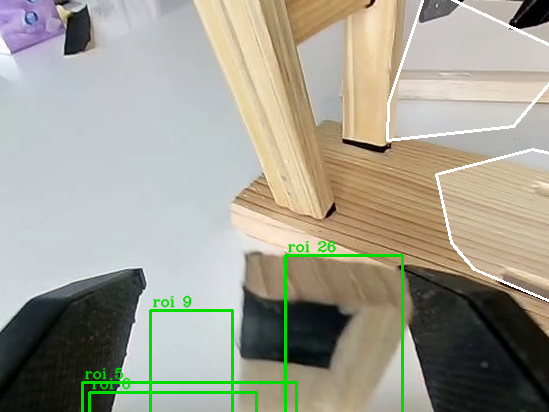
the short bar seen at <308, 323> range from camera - 6.7 centimeters
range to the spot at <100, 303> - 7.4 centimeters
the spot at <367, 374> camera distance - 7.0 centimeters
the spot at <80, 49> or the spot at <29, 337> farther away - the spot at <80, 49>
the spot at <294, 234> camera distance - 23.6 centimeters
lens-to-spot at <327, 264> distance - 7.8 centimeters
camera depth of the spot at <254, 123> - 20.4 centimeters
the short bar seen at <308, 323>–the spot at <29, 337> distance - 4.8 centimeters
